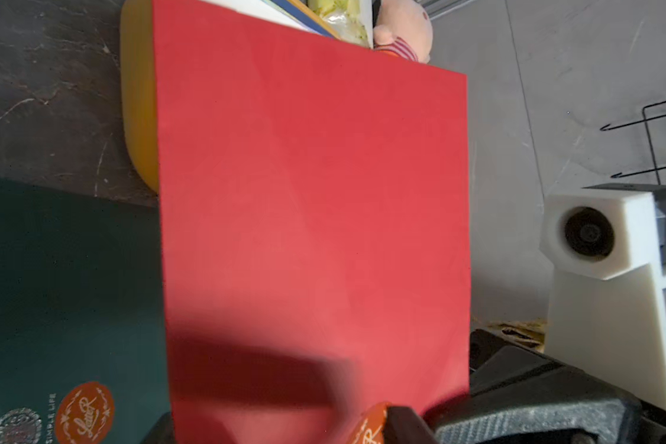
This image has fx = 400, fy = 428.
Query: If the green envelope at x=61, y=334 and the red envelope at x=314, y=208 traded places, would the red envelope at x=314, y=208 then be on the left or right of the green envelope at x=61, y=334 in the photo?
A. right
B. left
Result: B.
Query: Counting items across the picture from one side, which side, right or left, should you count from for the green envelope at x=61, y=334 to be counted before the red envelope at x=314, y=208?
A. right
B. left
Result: B.
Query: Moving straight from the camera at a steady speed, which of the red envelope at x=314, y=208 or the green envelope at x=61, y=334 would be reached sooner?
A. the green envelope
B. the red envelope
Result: B.
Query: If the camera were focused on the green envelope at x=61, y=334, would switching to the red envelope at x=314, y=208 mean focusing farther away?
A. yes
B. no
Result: B.
